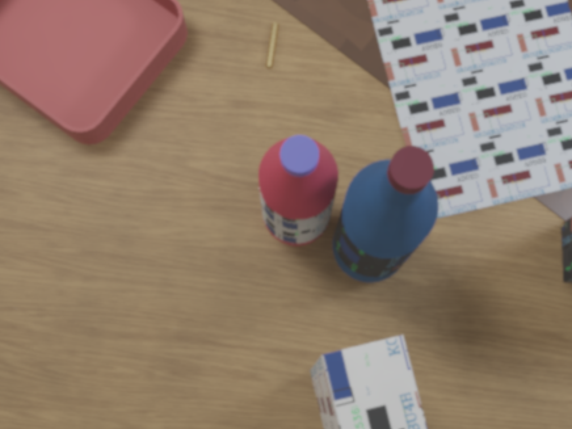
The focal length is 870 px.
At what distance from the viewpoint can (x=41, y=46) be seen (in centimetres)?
92.2

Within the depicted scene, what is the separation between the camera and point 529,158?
89.7 centimetres

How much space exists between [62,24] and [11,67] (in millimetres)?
69

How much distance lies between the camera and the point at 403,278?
2.864 feet

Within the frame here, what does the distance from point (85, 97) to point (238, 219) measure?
0.202 meters

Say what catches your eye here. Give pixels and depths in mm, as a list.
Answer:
- bottle (386, 215): 654 mm

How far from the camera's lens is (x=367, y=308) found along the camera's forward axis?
86.7cm

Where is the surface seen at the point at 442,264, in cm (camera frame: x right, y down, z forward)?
(15.9, 5.1, 87.6)

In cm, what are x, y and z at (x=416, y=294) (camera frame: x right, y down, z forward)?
(13.2, 8.1, 87.0)

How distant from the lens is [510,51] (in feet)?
3.023

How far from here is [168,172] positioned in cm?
89.6

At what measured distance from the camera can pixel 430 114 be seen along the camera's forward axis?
0.907 meters

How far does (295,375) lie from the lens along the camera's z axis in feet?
2.797
